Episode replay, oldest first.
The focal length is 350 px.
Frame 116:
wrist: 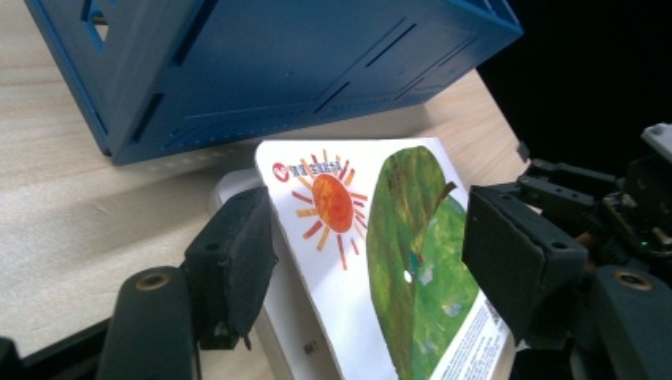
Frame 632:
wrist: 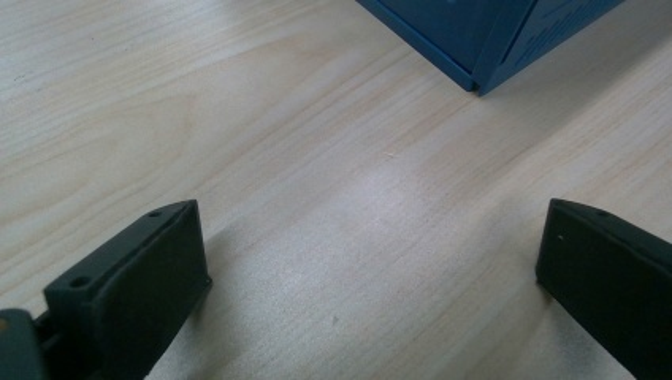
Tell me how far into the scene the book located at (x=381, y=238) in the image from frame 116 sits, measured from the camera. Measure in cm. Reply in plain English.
The book located at (x=381, y=238) in the image from frame 116 sits about 15.5 cm away.
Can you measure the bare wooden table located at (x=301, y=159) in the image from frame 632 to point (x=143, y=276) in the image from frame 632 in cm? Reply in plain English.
About 6.6 cm, straight-line.
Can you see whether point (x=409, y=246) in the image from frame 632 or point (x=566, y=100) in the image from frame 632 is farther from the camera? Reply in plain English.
Probably point (x=566, y=100) in the image from frame 632.
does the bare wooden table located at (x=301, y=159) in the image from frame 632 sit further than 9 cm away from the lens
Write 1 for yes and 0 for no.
1
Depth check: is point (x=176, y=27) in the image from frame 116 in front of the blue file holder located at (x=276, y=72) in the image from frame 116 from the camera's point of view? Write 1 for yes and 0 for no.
1
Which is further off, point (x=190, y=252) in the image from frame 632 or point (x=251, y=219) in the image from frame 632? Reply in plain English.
The more distant is point (x=251, y=219) in the image from frame 632.
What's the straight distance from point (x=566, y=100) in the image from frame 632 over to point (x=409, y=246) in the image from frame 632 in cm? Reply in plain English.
About 8.6 cm, straight-line.
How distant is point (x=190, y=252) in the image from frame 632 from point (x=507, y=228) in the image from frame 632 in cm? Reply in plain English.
approx 9.1 cm
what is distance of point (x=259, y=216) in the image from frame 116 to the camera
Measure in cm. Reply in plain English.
Roughly 8.8 cm.
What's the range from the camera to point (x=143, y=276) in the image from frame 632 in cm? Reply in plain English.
The depth is 6.3 cm.
